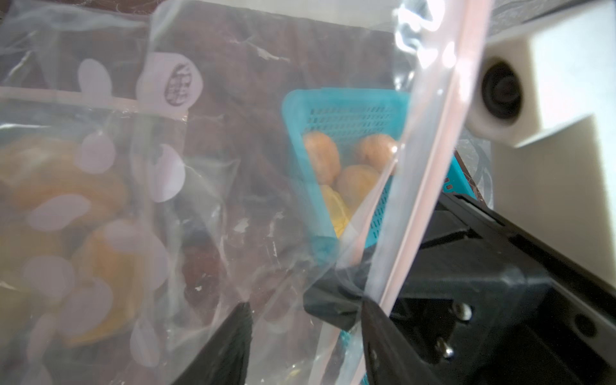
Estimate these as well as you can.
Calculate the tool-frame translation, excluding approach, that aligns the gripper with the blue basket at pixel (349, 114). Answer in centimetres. Right 6.3 cm, up 4.0 cm.
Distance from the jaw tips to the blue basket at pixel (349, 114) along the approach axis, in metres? ~0.262 m.
